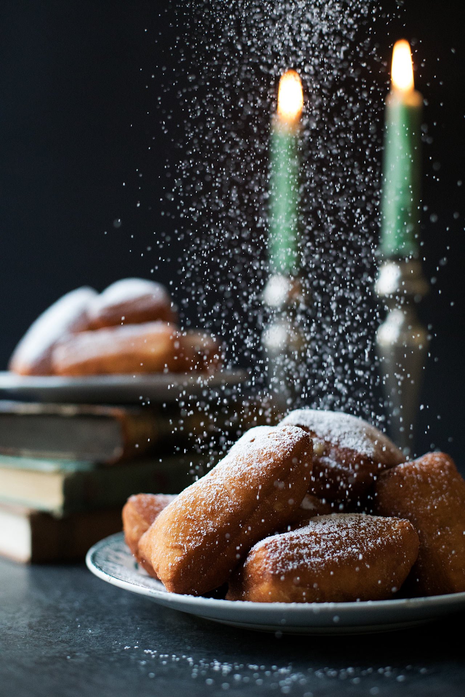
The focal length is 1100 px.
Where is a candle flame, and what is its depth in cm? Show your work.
Position in the image: (402, 66)
Edges: (401, 39), (404, 91)
Size in pixels = sqrt((404 - 401)^2 + (91 - 39)^2) = 52 px
Physical size ≈ 2.7 cm
Distance from the camera = focal length * physical size / size in pixels = 1100 * 2.7 / 52 = 57.1 cm
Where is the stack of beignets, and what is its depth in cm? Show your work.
Position in the image: (113, 334)
Edges: (21, 339), (207, 334)
Size in pixels = sqrt((207 - 21)^2 + (339 - 334)^2) = 186 px
Physical size ≈ 13.5 cm
Distance from the camera = focal length * physical size / size in pixels = 1100 * 13.5 / 186 = 79.8 cm
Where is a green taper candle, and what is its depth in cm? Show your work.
Position in the image: (401, 159)
Edges: (399, 255), (403, 40)
Size in pixels = sqrt((403 - 399)^2 + (255 - 40)^2) = 215 px
Physical size ≈ 13.0 cm
Distance from the camera = focal length * physical size / size in pixels = 1100 * 13.0 / 215 = 66.5 cm
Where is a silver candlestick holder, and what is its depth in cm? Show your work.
Position in the image: (402, 345)
Edges: (401, 260), (405, 453)
Size in pixels = sqrt((405 - 401)^2 + (453 - 260)^2) = 193 px
Physical size ≈ 12.5 cm
Distance from the camera = focal length * physical size / size in pixels = 1100 * 12.5 / 193 = 71.2 cm
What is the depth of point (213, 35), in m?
0.561
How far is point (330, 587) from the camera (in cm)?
45.1
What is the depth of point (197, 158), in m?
0.544
